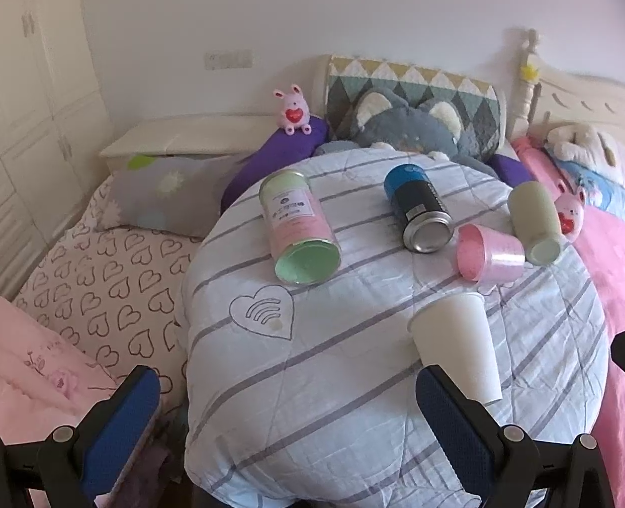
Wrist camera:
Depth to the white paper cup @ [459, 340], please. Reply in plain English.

The white paper cup @ [459, 340] lies at roughly 20.6 cm from the camera.

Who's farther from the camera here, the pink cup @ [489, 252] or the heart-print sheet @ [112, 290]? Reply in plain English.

Between the pink cup @ [489, 252] and the heart-print sheet @ [112, 290], the greater distance from the camera belongs to the heart-print sheet.

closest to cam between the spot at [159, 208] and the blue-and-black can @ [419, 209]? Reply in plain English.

Comparing the spot at [159, 208] and the blue-and-black can @ [419, 209], the smaller distance from the camera belongs to the blue-and-black can @ [419, 209].

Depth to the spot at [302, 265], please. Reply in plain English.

The spot at [302, 265] lies at roughly 29.7 cm from the camera.

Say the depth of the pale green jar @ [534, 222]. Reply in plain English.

The camera's distance to the pale green jar @ [534, 222] comes out to 32.8 cm.

